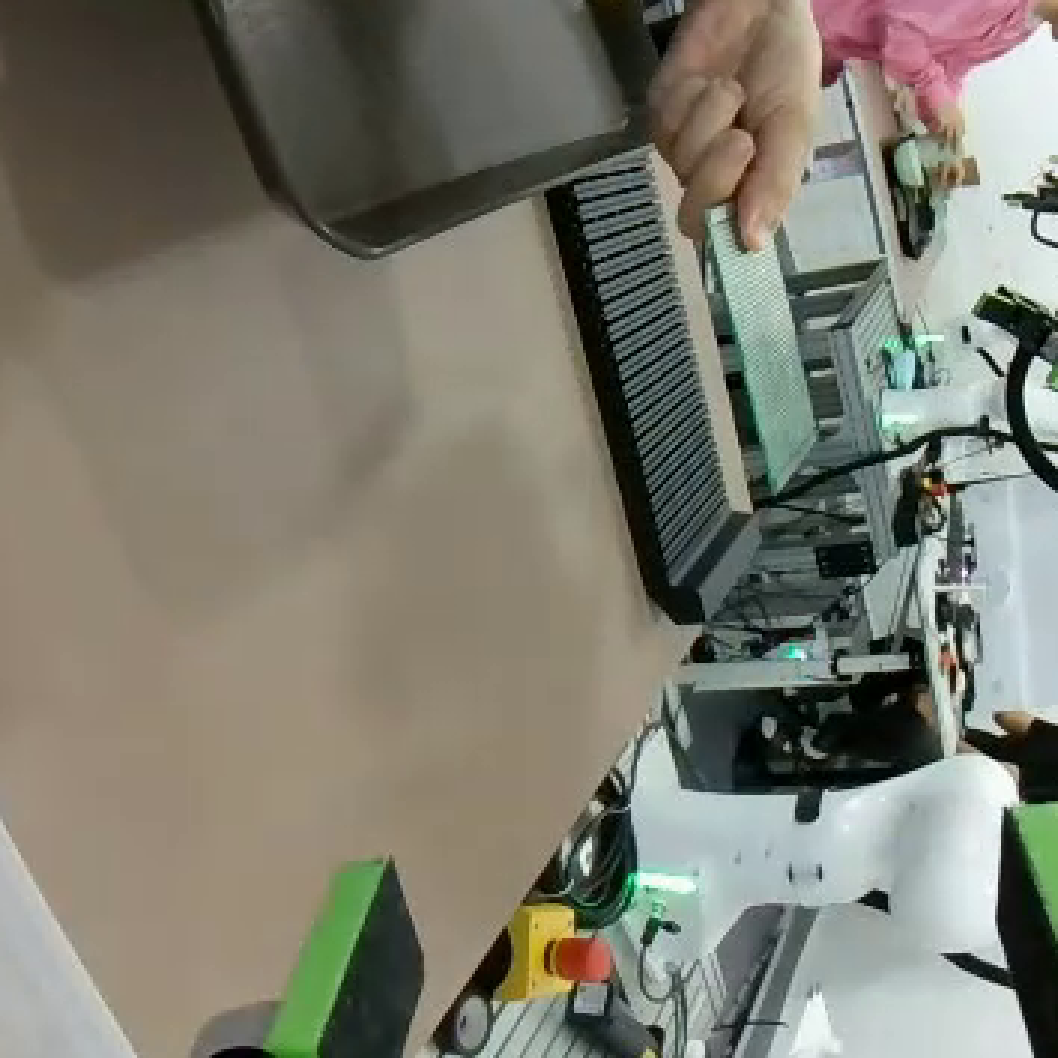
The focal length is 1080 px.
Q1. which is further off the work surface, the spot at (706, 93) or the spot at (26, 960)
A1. the spot at (706, 93)

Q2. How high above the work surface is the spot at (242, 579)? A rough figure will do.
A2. roughly 0 cm

